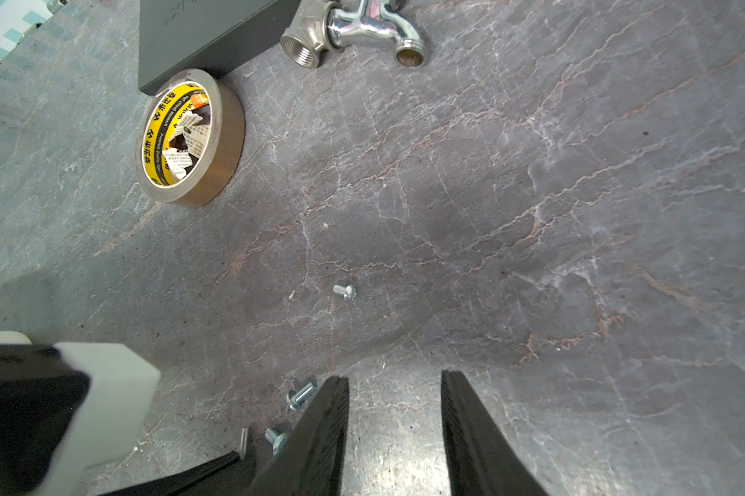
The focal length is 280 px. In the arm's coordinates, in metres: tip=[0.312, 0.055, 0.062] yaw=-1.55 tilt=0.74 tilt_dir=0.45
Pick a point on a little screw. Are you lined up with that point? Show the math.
Little screw: at (273, 439)
Spot straight below the gripper: (433, 362)
Offset right in the picture ≈ -0.099 m
Offset up in the picture ≈ -0.049 m
Picture right, in the arm's axes = (cos(yaw), sin(yaw)) = (cos(-1.55), sin(-1.55)) = (0.021, -1.000)
Picture up, in the arm's axes = (-sin(yaw), cos(yaw)) = (1.000, 0.021)
Move = offset right × picture right + offset up × picture up = -0.099 × (0.021, -1.000) + (-0.049) × (1.000, 0.021) = (-0.051, 0.098) m
Goal = tip + move = (0.312, 0.055) + (-0.051, 0.098) = (0.261, 0.153) m
Length of the move = √((-0.051)² + 0.098²) = 0.110 m
Lined up (within 0.02 m)? 0.110 ≥ 0.02, so no
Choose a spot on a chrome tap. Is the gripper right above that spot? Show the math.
Chrome tap: at (326, 28)
Spot straight below the gripper: (433, 362)
Offset right in the picture ≈ -0.060 m
Offset up in the picture ≈ 0.188 m
Picture right, in the arm's axes = (cos(yaw), sin(yaw)) = (cos(-1.55), sin(-1.55)) = (0.021, -1.000)
Picture up, in the arm's axes = (-sin(yaw), cos(yaw)) = (1.000, 0.021)
Move = offset right × picture right + offset up × picture up = -0.060 × (0.021, -1.000) + 0.188 × (1.000, 0.021) = (0.187, 0.064) m
Goal = tip + move = (0.312, 0.055) + (0.187, 0.064) = (0.499, 0.119) m
Length of the move = √(0.187² + 0.064²) = 0.198 m
Lined up (within 0.02 m)? 0.198 ≥ 0.02, so no
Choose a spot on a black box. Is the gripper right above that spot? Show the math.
Black box: at (207, 33)
Spot straight below the gripper: (433, 362)
Offset right in the picture ≈ -0.167 m
Offset up in the picture ≈ 0.217 m
Picture right, in the arm's axes = (cos(yaw), sin(yaw)) = (cos(-1.55), sin(-1.55)) = (0.021, -1.000)
Picture up, in the arm's axes = (-sin(yaw), cos(yaw)) = (1.000, 0.021)
Move = offset right × picture right + offset up × picture up = -0.167 × (0.021, -1.000) + 0.217 × (1.000, 0.021) = (0.213, 0.172) m
Goal = tip + move = (0.312, 0.055) + (0.213, 0.172) = (0.525, 0.227) m
Length of the move = √(0.213² + 0.172²) = 0.274 m
Lined up (within 0.02 m)? 0.274 ≥ 0.02, so no
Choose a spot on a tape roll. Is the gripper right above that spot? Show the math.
Tape roll: at (190, 186)
Spot straight below the gripper: (433, 362)
Offset right in the picture ≈ -0.174 m
Offset up in the picture ≈ 0.105 m
Picture right, in the arm's axes = (cos(yaw), sin(yaw)) = (cos(-1.55), sin(-1.55)) = (0.021, -1.000)
Picture up, in the arm's axes = (-sin(yaw), cos(yaw)) = (1.000, 0.021)
Move = offset right × picture right + offset up × picture up = -0.174 × (0.021, -1.000) + 0.105 × (1.000, 0.021) = (0.101, 0.176) m
Goal = tip + move = (0.312, 0.055) + (0.101, 0.176) = (0.413, 0.231) m
Length of the move = √(0.101² + 0.176²) = 0.203 m
Lined up (within 0.02 m)? 0.203 ≥ 0.02, so no
